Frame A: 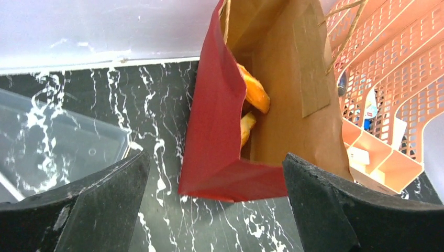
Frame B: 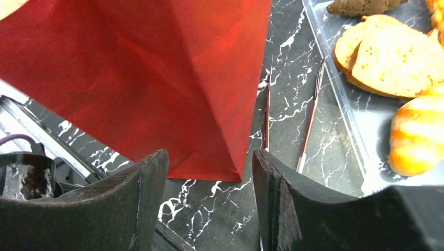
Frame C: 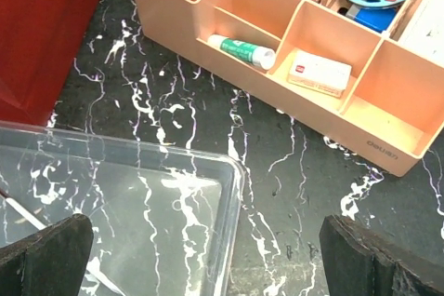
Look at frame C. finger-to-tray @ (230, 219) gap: 222 millimeters.
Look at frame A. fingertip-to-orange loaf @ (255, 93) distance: 243 millimeters.
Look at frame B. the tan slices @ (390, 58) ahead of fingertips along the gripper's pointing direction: 162 millimeters.
